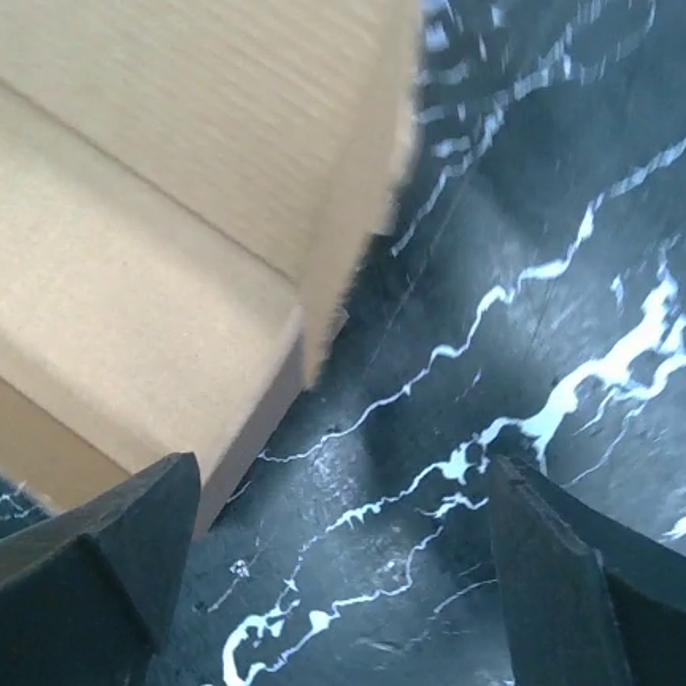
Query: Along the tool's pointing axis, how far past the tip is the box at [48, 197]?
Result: Counting only the direction the gripper points, the box is ahead of the jaw tips by 12.3cm.
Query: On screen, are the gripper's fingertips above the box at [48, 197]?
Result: No.
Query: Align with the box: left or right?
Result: Relative to my fingers, the box is on my left.
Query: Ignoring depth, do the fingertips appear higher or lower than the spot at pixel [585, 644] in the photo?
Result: In the photo, the fingertips appear higher than the spot at pixel [585, 644].
